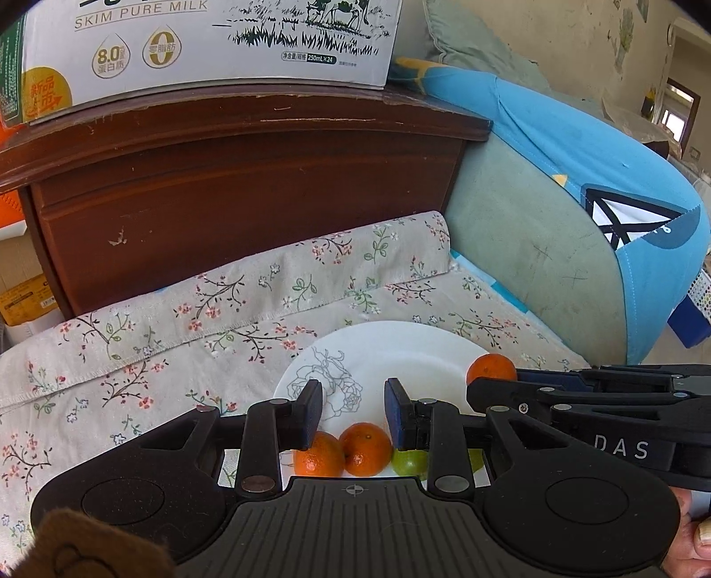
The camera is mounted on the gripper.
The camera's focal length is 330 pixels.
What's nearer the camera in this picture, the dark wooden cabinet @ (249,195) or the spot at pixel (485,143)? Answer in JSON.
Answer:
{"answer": "dark wooden cabinet @ (249,195)"}
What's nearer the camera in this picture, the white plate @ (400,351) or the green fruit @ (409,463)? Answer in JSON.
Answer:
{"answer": "green fruit"}
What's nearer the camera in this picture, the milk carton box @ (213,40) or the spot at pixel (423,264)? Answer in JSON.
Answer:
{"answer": "milk carton box @ (213,40)"}
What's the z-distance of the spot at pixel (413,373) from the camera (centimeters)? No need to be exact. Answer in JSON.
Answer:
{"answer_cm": 26}
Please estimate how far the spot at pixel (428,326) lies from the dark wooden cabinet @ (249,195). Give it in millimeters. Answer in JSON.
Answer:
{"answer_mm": 186}
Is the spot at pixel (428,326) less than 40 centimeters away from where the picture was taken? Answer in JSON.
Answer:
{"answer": true}
